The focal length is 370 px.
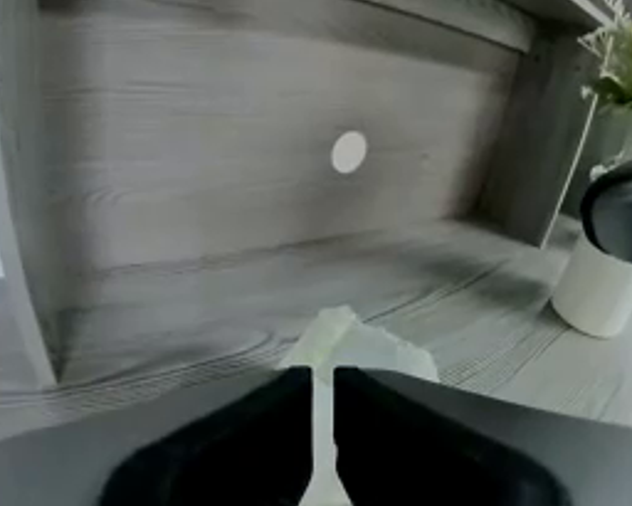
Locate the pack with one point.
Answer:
[364, 349]

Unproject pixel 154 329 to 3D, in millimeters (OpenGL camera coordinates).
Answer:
(-133, -66, -298)

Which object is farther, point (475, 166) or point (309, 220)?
point (475, 166)

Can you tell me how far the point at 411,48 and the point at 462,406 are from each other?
0.407m

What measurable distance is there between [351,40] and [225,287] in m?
0.278

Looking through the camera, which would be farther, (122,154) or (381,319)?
(381,319)

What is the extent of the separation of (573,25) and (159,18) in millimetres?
530

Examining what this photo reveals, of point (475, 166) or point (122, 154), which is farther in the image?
point (475, 166)

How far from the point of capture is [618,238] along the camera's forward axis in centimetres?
10.8

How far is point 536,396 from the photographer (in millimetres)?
285

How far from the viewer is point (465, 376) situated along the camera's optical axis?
0.983 ft

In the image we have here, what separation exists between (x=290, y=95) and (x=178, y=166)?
0.127 m

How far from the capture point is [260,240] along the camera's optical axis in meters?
0.417

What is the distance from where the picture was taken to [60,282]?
295mm

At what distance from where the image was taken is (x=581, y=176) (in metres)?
0.615

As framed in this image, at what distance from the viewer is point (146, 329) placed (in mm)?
295

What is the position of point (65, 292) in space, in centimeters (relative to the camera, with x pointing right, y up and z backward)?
(-22.7, -4.2, -30.8)

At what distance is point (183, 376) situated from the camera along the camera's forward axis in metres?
0.266
